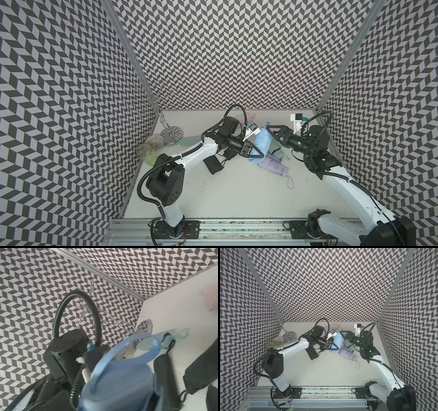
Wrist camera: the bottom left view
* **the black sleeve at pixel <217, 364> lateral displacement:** right: 8.3in
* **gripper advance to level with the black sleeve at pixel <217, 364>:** 7.0in
